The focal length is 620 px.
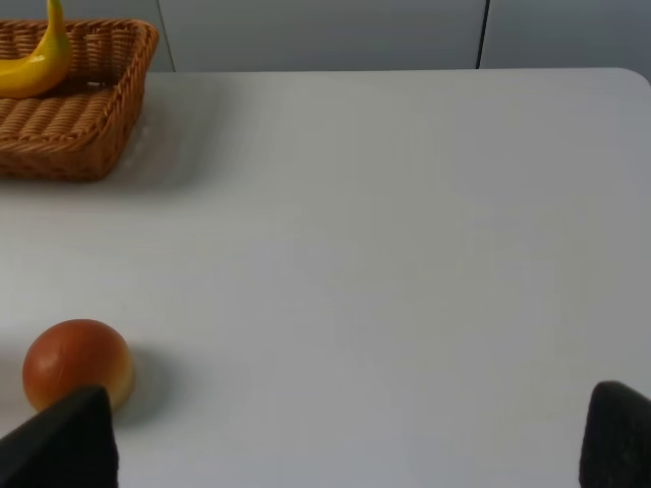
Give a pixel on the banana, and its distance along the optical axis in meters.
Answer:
(36, 61), 0.603 meters

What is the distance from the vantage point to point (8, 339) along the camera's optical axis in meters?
0.45

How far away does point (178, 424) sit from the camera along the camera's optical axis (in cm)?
40.0

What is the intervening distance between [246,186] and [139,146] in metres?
0.12

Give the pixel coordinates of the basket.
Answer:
(76,122)

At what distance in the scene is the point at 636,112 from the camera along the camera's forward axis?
62.0 centimetres

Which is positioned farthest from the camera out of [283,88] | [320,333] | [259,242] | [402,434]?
[283,88]

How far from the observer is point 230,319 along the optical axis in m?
0.46

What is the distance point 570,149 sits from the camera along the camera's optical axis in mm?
581

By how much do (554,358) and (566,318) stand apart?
37mm

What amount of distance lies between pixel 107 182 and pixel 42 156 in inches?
2.63

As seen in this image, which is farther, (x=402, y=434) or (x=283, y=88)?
(x=283, y=88)

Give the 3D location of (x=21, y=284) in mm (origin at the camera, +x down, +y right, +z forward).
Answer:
(30, -235, 481)

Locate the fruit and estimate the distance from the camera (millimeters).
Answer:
[77,364], 375 millimeters

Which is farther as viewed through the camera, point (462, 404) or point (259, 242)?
point (259, 242)

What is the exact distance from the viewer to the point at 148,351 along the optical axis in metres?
0.44

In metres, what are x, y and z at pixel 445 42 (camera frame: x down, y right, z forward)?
(-0.248, 0.144, 0.763)

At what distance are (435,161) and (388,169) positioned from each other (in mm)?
46

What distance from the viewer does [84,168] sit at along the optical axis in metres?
0.54

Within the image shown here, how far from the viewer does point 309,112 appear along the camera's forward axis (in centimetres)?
62.8
